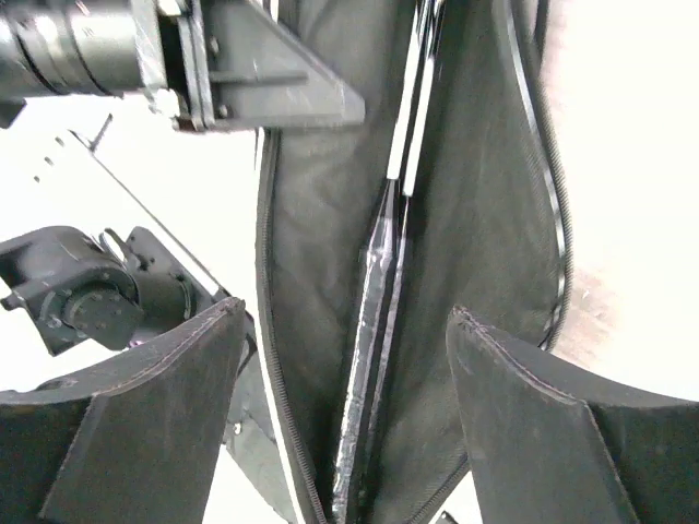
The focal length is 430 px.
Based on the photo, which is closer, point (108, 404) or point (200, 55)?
point (108, 404)

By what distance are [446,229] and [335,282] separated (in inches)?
3.29

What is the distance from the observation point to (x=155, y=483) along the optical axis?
0.277ft

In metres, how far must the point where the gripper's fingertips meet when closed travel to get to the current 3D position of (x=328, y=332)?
0.109

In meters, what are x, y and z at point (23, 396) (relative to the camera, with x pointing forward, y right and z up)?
(0.064, -0.050, -0.021)

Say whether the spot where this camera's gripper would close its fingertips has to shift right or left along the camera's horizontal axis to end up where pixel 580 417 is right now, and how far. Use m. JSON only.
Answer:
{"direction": "right", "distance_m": 0.037}

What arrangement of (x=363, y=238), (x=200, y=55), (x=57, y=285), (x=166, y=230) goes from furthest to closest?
(x=166, y=230) > (x=57, y=285) > (x=363, y=238) > (x=200, y=55)

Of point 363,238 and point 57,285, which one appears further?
point 57,285

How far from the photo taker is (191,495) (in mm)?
104

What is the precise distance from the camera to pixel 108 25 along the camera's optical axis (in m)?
0.189

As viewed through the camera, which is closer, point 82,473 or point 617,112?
point 82,473

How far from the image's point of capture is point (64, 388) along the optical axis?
2.85 inches

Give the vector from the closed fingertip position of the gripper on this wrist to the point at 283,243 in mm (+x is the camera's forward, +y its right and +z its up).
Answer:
(82, -34, 27)

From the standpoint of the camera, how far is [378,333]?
10.31 inches

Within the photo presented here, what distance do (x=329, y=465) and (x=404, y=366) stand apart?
78 millimetres

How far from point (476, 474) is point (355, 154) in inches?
6.67

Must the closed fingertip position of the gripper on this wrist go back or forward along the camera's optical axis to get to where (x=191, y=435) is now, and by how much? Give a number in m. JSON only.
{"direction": "back", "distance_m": 0.046}

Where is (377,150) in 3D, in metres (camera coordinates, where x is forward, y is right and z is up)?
(0.244, 0.015, 0.064)

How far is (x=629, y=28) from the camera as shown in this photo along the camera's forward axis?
0.276 meters

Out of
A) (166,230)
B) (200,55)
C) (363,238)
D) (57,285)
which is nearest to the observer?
(200,55)

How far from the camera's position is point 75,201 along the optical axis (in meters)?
0.507

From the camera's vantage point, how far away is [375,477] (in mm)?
280

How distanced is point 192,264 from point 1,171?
1.052ft

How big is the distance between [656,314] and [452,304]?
11.9 cm

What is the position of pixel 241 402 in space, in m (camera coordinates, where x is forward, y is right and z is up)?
(0.367, -0.094, -0.121)

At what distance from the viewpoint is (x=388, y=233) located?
25.5cm

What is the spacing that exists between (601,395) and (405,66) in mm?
222
